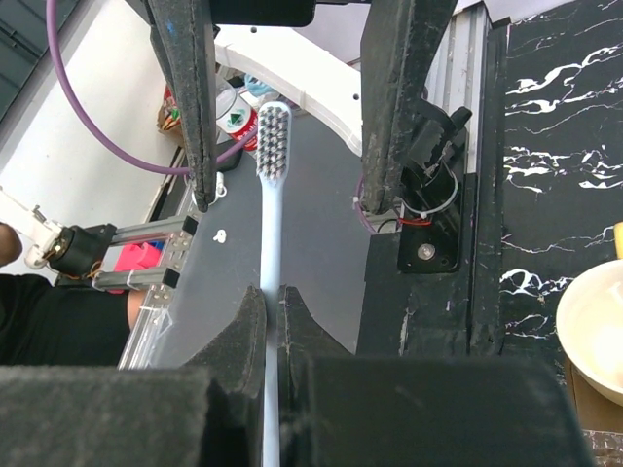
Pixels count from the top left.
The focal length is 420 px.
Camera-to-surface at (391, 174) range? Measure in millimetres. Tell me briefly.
125 millimeters.
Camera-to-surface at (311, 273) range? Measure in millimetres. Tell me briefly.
576 millimeters.
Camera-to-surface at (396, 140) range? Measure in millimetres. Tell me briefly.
121 millimeters.
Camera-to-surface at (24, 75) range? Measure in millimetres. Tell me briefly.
1852 millimeters.
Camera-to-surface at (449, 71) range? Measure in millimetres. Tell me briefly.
613 millimeters.
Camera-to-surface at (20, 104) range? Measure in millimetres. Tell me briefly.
1867 millimeters.
